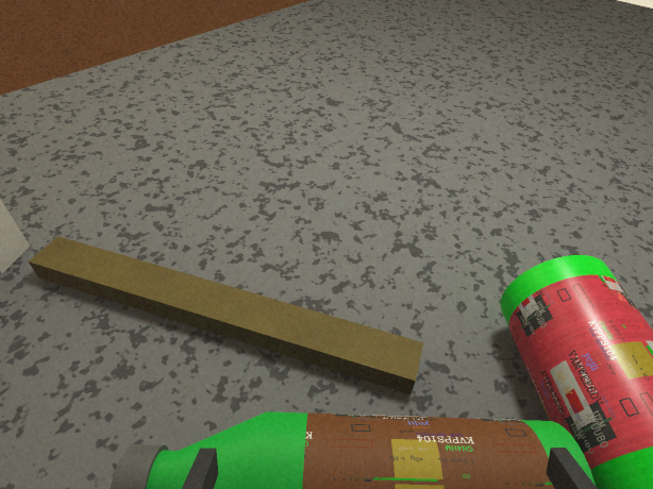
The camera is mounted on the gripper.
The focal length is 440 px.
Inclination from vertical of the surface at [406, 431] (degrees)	60°
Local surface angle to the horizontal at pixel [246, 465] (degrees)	25°
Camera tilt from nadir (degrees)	46°
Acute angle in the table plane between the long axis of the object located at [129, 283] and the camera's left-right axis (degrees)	19°
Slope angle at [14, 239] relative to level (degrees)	90°
